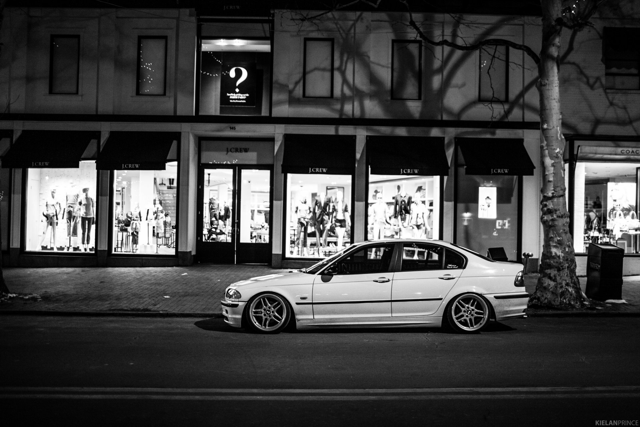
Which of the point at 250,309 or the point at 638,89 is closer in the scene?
the point at 250,309

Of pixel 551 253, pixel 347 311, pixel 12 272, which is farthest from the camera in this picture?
pixel 12 272

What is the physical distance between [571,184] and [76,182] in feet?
49.2

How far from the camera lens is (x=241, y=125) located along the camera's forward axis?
53.2 feet

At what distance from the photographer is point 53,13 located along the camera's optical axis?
16281 mm

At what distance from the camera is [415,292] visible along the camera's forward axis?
26.7 ft

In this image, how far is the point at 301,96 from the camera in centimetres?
1619

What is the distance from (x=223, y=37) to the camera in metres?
16.4

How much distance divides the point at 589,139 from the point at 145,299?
12.9m

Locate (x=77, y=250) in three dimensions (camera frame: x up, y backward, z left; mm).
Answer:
(-1134, -16438, 7465)

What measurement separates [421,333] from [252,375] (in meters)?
3.46

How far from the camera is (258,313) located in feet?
27.0

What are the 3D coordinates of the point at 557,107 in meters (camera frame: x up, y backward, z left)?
(2.17, -11.01, -4.90)

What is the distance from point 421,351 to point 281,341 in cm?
198

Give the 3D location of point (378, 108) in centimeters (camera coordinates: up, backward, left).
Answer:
(316, -1612, -176)

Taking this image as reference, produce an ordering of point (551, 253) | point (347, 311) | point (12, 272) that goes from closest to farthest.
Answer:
point (347, 311) → point (551, 253) → point (12, 272)

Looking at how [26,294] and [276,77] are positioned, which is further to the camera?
[276,77]

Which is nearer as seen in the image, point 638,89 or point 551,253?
point 551,253

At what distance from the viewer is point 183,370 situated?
6.04 metres

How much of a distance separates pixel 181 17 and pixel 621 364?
14.7 m

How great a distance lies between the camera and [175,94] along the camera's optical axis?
16.2 m

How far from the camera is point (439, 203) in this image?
16.1m

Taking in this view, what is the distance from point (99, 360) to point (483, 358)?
472 cm
